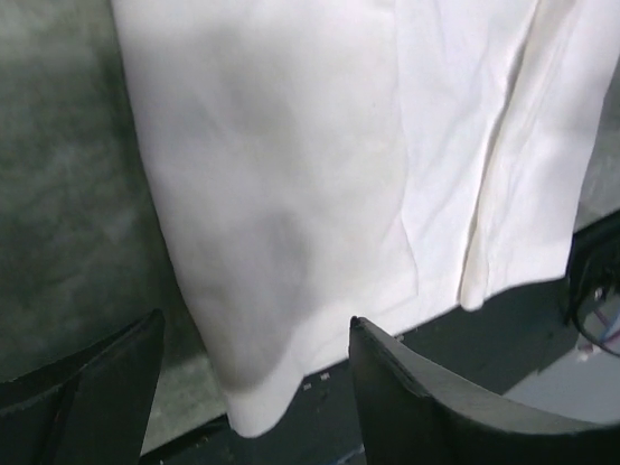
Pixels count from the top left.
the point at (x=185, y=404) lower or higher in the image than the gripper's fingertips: lower
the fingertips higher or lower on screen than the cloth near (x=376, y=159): lower
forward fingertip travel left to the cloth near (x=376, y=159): 6.9 cm
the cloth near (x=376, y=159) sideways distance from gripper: right: 4.8 cm
